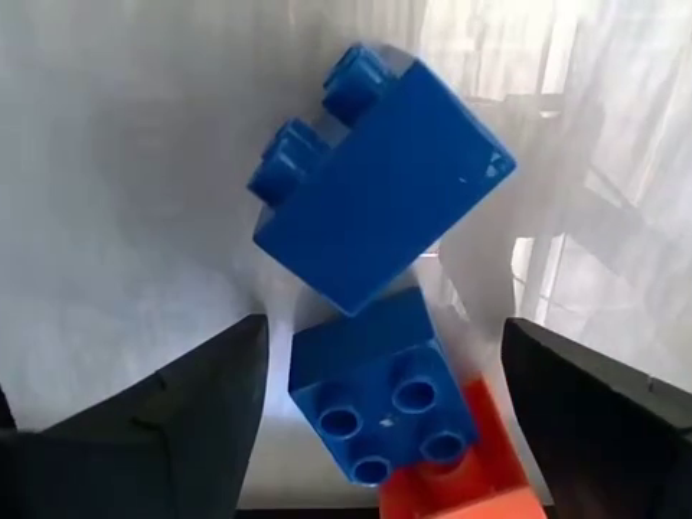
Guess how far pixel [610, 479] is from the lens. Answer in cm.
I'd say 7.2 cm.
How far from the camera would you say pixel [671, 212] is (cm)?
About 9.4 cm from the camera.
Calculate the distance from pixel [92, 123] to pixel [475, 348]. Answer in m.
They're about 0.090 m apart.
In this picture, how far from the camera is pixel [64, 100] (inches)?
The camera is 3.1 in from pixel [64, 100].
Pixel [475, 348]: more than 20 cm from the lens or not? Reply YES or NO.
NO
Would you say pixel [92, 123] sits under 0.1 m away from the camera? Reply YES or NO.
YES
